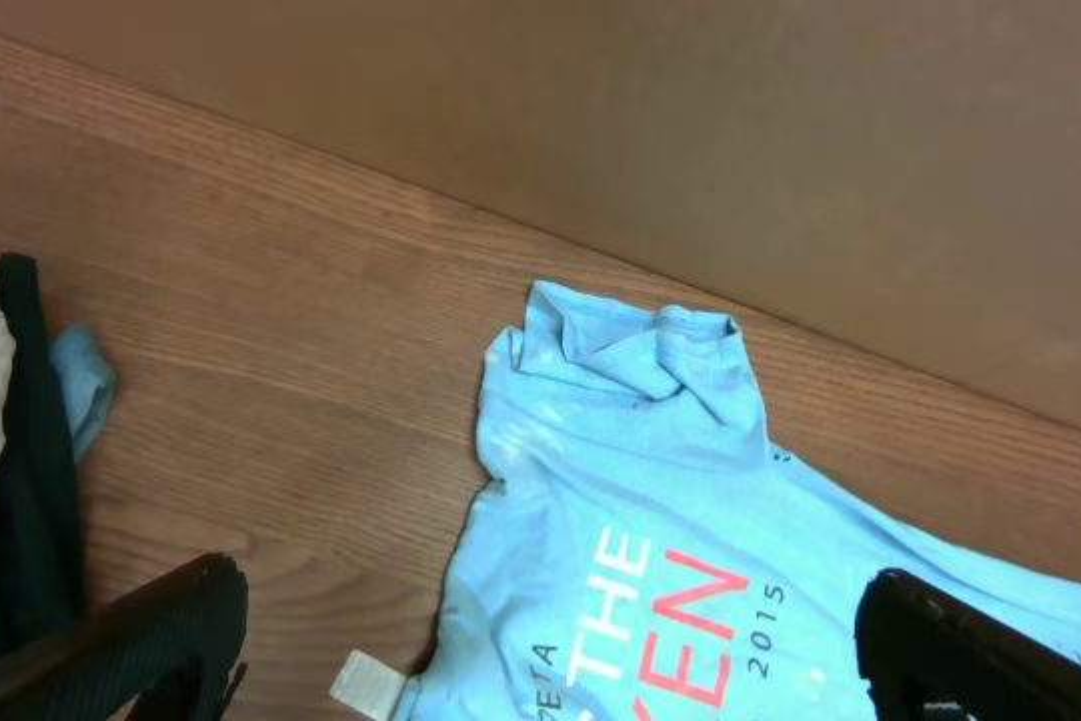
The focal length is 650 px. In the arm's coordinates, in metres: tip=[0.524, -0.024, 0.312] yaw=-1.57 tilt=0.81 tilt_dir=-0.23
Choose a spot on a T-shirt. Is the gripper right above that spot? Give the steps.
T-shirt: at (667, 561)
Going straight down, the gripper lands at: (428, 580)
Gap right in the picture: about 0.151 m
Gap up in the picture: about 0.013 m
Picture right, in the arm's axes = (cos(yaw), sin(yaw)) = (cos(-1.57), sin(-1.57)) = (0.001, -1.000)
Picture up, in the arm's axes = (-sin(yaw), cos(yaw)) = (1.000, 0.001)
Move = gap right * picture right + gap up * picture up = 0.151 * (0.001, -1.000) + 0.013 * (1.000, 0.001) = (0.013, -0.151) m
New position = tip + move = (0.524, -0.024) + (0.013, -0.151) = (0.537, -0.175) m
Length of the move = sqrt(0.013^2 + (-0.151)^2) = 0.152 m
Lined up (within 0.02 m)? 0.152 >= 0.02, so no
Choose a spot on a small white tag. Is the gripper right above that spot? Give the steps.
Small white tag: at (365, 687)
Going straight down, the gripper lands at: (428, 580)
Gap right in the picture: about -0.030 m
Gap up in the picture: about -0.058 m
Picture right, in the arm's axes = (cos(yaw), sin(yaw)) = (cos(-1.57), sin(-1.57)) = (0.001, -1.000)
Picture up, in the arm's axes = (-sin(yaw), cos(yaw)) = (1.000, 0.001)
Move = gap right * picture right + gap up * picture up = -0.030 * (0.001, -1.000) + (-0.058) * (1.000, 0.001) = (-0.058, 0.030) m
New position = tip + move = (0.524, -0.024) + (-0.058, 0.030) = (0.466, 0.006) m
Length of the move = sqrt((-0.058)^2 + 0.030^2) = 0.065 m
Lined up (within 0.02 m)? 0.065 >= 0.02, so no
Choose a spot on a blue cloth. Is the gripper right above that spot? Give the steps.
Blue cloth: at (85, 373)
Going straight down, the gripper lands at: (428, 580)
Gap right in the picture: about -0.186 m
Gap up in the picture: about 0.099 m
Picture right, in the arm's axes = (cos(yaw), sin(yaw)) = (cos(-1.57), sin(-1.57)) = (0.001, -1.000)
Picture up, in the arm's axes = (-sin(yaw), cos(yaw)) = (1.000, 0.001)
Move = gap right * picture right + gap up * picture up = -0.186 * (0.001, -1.000) + 0.099 * (1.000, 0.001) = (0.099, 0.186) m
New position = tip + move = (0.524, -0.024) + (0.099, 0.186) = (0.623, 0.162) m
Length of the move = sqrt(0.099^2 + 0.186^2) = 0.211 m
Lined up (within 0.02 m)? 0.211 >= 0.02, so no
